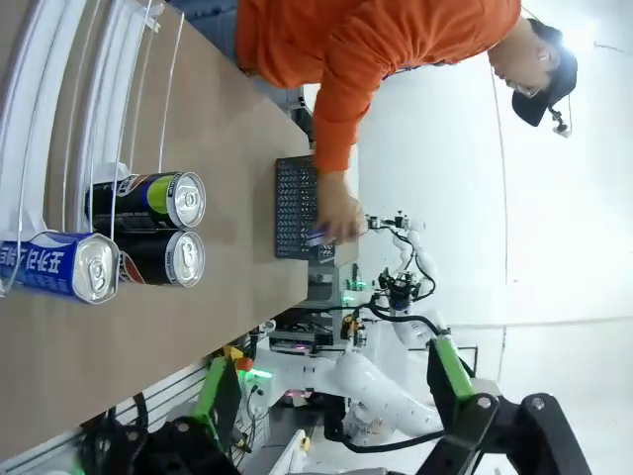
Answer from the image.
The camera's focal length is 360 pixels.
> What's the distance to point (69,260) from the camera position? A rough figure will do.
8 inches
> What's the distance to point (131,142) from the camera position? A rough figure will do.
17 inches
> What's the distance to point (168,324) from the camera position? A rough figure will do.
21 inches
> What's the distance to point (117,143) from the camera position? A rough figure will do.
16 inches
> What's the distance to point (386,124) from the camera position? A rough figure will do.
168 inches
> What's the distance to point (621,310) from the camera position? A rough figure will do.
129 inches
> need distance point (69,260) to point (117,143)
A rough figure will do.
10 inches
